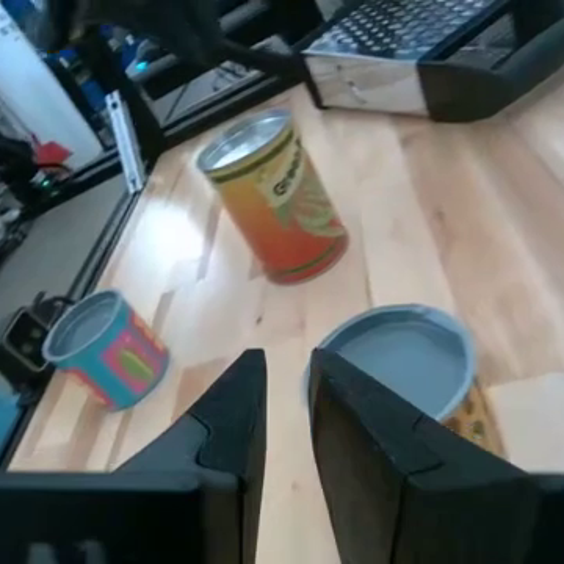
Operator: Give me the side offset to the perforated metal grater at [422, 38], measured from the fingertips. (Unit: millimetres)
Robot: 144 mm to the right
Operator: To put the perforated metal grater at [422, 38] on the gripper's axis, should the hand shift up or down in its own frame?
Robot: up
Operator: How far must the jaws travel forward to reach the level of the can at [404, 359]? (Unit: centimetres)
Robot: 7.7 cm
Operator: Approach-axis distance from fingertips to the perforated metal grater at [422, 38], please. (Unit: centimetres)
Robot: 38.4 cm
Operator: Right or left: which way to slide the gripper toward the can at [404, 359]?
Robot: right
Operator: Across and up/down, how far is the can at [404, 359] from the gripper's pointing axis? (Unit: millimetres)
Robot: 53 mm to the right, then 40 mm down
